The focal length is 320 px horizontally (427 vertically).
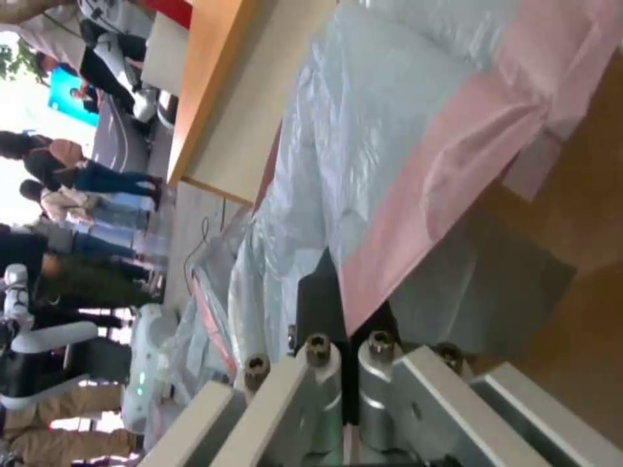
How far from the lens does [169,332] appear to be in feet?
5.695

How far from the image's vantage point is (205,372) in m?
0.841
